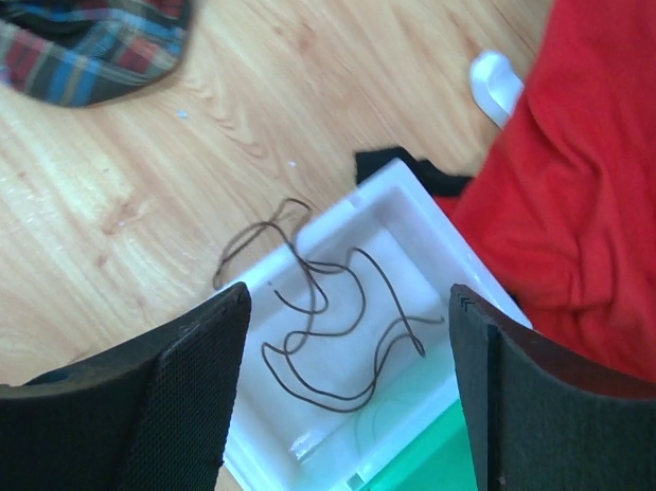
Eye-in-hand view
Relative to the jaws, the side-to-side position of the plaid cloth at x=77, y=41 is nineteen centimetres left.
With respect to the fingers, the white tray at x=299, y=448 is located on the left.
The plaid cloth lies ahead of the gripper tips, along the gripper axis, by twenty-one centimetres.
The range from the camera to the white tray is twenty-nine centimetres.
